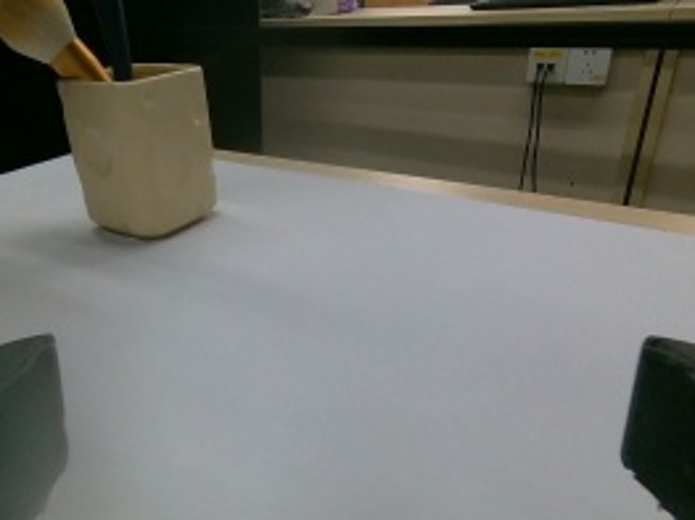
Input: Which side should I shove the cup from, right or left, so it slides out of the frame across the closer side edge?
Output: Right.
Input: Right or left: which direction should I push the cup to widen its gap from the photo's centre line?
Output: Left.
